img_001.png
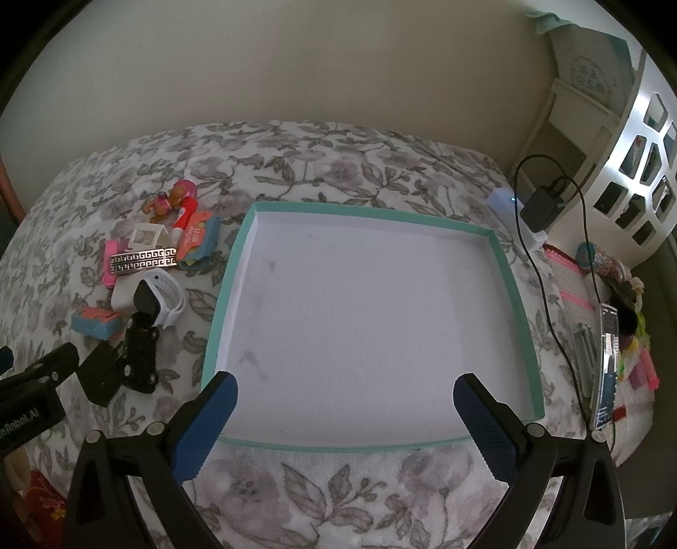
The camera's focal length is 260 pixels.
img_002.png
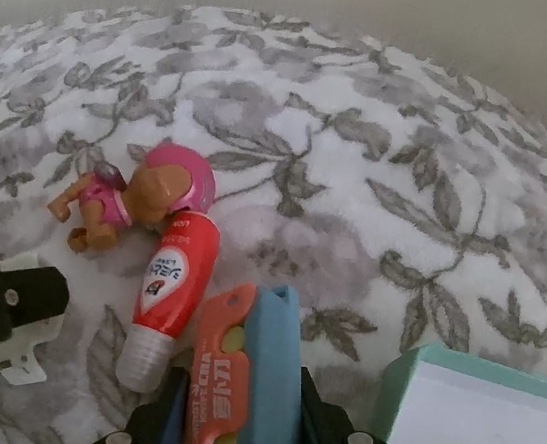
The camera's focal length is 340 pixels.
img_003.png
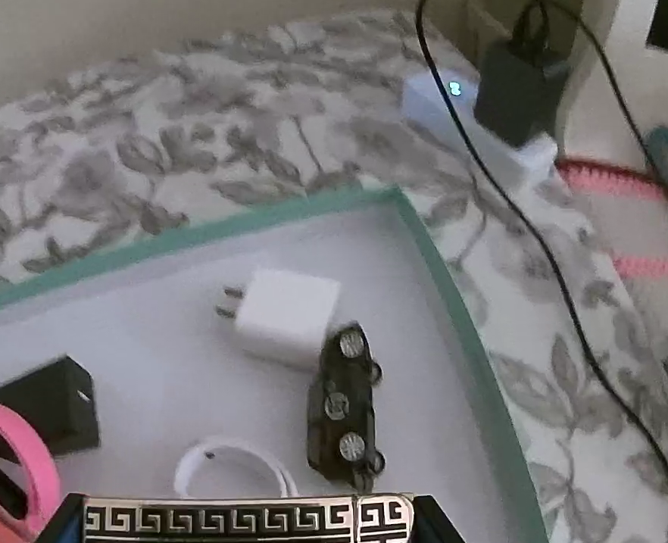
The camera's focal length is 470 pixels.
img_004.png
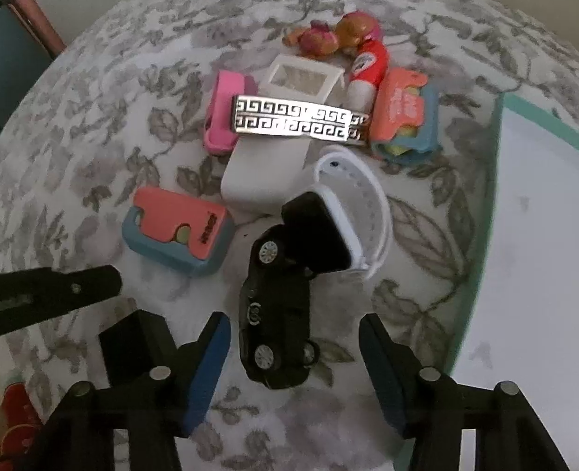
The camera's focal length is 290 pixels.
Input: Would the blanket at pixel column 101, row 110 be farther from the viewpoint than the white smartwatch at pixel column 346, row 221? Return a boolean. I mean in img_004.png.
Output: true
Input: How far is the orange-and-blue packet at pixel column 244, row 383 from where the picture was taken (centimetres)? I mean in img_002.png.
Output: About 9.0 cm from the camera.
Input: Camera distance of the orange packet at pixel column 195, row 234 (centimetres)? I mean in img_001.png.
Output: It's 24.2 cm away.
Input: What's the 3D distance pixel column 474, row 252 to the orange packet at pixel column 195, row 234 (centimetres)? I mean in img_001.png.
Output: Around 33.0 cm, point to point.
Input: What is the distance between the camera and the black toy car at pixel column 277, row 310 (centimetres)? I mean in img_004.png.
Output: 11.4 cm from the camera.
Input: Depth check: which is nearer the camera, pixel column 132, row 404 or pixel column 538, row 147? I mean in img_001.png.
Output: Pixel column 132, row 404 is in front.
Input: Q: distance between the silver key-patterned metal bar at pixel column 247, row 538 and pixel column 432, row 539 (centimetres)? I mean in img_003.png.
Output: approx 4.2 cm
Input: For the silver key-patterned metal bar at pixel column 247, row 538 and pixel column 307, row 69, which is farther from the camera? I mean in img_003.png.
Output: Farther: pixel column 307, row 69
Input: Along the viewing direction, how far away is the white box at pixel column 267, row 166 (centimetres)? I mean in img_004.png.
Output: 14.4 cm, roughly.
